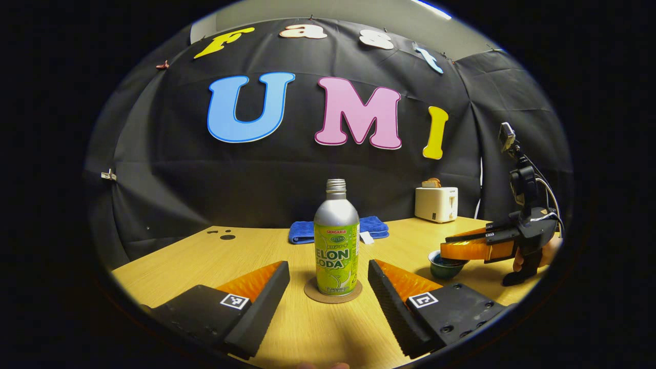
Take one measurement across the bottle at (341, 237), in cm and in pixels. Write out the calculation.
True size ~ 5.6 cm
Opposite edges: (314, 237), (359, 237)
Size in the image = 359 - 314 = 45 px
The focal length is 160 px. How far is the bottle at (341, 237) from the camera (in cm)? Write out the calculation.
Depth = focal length * true size / size in the image = 160 * 5.6 / 45 = 19.9 cm
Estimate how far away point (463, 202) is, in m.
0.687
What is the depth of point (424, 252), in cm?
32.0
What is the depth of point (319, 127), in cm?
50.3
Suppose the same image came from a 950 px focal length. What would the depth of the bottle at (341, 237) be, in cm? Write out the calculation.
Depth = focal length * true size / size in the image = 950 * 5.6 / 45 = 118.2 cm
